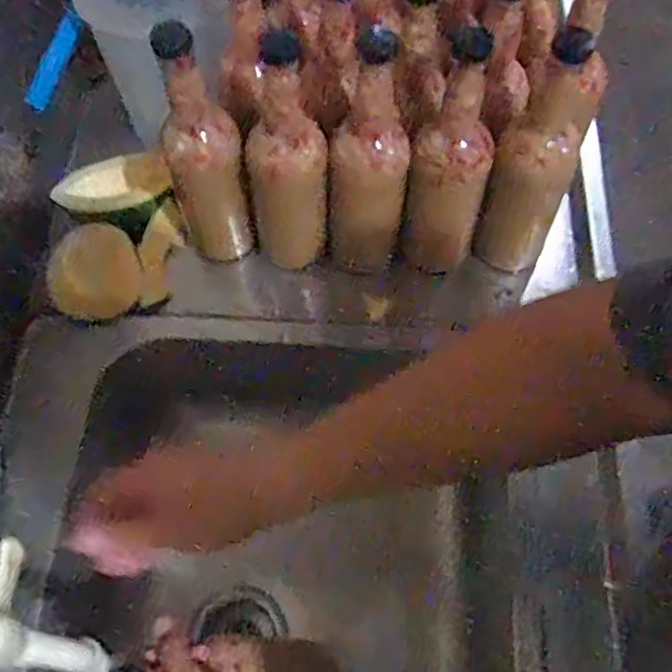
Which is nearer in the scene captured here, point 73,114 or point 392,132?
point 392,132

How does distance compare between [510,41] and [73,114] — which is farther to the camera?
[73,114]

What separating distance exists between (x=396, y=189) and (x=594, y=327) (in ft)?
0.964

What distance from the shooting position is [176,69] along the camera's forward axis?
22.64 inches

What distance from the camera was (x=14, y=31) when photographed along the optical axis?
711 millimetres

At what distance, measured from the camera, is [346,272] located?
75.4 centimetres

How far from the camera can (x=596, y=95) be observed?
688 millimetres

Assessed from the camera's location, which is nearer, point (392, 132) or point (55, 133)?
point (392, 132)

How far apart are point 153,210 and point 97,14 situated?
218 millimetres

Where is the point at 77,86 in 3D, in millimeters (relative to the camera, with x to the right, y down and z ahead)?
(-281, -271, 736)

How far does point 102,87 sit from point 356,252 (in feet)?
1.104

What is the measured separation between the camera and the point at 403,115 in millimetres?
629

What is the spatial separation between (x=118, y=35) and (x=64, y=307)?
310mm

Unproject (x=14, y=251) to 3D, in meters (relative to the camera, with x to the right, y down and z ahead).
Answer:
(-0.316, -0.083, 0.666)

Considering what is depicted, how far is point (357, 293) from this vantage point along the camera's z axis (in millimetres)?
764

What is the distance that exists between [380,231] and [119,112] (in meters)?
0.332

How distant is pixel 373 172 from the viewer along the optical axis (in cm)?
65.7

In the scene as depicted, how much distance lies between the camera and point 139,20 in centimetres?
73.3

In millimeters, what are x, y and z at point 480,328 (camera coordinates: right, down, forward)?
(169, -9, 790)

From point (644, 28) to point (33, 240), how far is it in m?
0.619

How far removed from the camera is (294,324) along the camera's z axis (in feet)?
2.498
